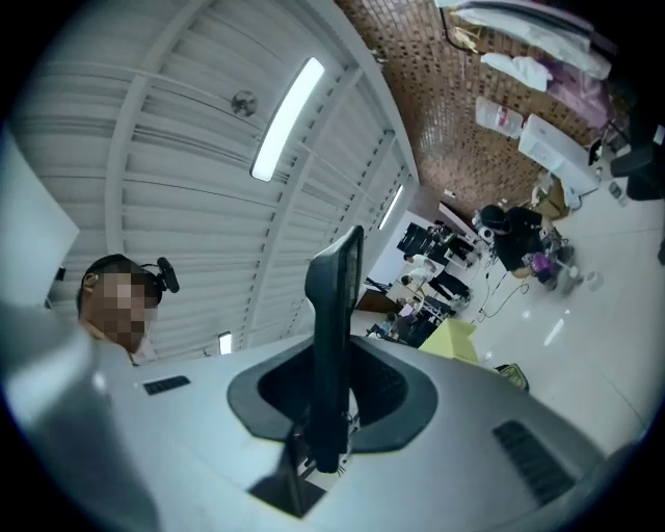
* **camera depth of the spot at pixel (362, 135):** 2.2 m
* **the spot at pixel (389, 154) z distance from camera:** 3.0 m
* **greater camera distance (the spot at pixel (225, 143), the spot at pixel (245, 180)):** the spot at pixel (245, 180)
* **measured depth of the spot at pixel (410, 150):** 2.7 m
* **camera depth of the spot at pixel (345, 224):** 3.1 m
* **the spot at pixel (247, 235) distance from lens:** 1.8 m
